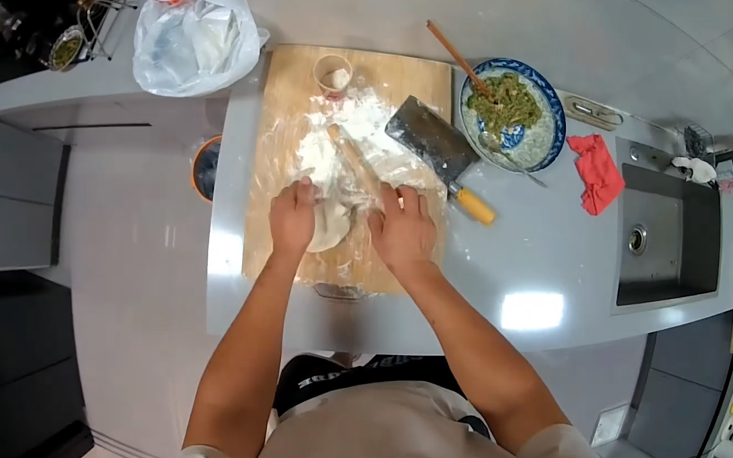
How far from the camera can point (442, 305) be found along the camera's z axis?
1.496ft

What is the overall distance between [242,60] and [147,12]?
1.005 ft

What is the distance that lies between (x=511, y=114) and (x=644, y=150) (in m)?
0.47

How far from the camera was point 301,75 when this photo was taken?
1.957ft

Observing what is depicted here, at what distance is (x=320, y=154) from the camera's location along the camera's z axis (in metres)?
0.59

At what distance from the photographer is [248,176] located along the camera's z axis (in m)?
0.62

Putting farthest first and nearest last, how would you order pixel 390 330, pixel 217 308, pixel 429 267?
pixel 390 330, pixel 217 308, pixel 429 267

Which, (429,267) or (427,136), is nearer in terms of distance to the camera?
(429,267)

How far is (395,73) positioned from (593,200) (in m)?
0.52

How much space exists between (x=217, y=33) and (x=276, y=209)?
0.36 m

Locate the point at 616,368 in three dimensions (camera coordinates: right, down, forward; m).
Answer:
(1.606, 0.941, 1.633)

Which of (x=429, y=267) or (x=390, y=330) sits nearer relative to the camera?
(x=429, y=267)

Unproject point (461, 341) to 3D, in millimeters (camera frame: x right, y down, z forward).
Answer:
(126, 152, 427)

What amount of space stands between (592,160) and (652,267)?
65.9 centimetres

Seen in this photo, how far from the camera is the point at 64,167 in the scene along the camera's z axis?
1.23 meters

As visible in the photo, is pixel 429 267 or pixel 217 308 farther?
pixel 217 308

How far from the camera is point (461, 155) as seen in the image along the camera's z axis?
0.61 m

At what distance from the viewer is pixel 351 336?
0.64 meters

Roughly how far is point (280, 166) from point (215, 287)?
258 mm

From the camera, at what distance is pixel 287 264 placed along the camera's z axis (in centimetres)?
46.8

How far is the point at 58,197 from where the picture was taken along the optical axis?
1252mm

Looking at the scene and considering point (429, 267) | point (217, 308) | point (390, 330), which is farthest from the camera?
point (390, 330)

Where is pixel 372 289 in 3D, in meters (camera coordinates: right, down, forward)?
(0.011, 0.109, 0.614)
